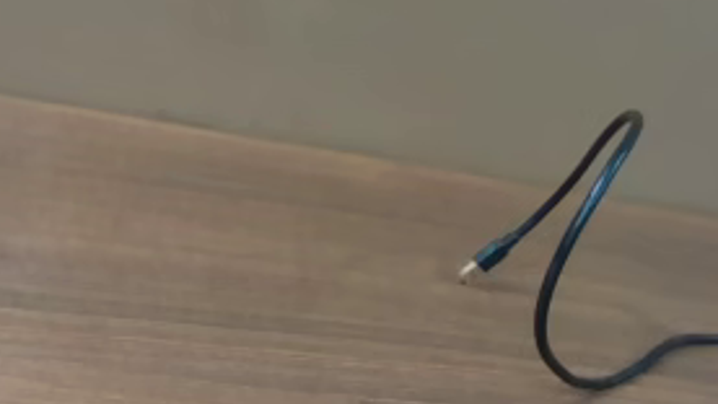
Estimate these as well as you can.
[request] what is distance of the spot at 335,268 to the camera
Use mm. No need to be exact.
[reply] 486 mm.
[request] Tell which is farther away: the spot at 581,102 or the spot at 659,309.
[reply] The spot at 581,102.
[request] How far does the camera sit from the spot at 340,29 (mm)? No need to be exact.
[reply] 599 mm.
